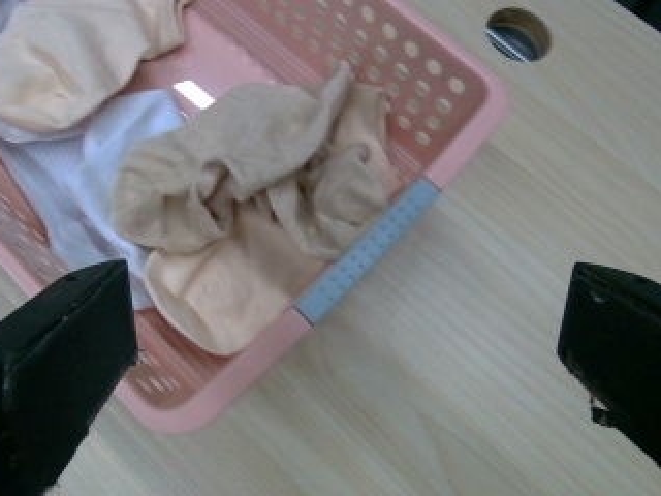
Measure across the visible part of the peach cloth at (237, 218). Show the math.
Real size ≈ 15.6 cm
Edges: (144, 271), (384, 137)
Apparent size = √((384 - 144)² + (271 - 137)²) = 275 px
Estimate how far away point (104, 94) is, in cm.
23.8
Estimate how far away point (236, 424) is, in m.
0.231
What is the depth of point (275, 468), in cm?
22.6
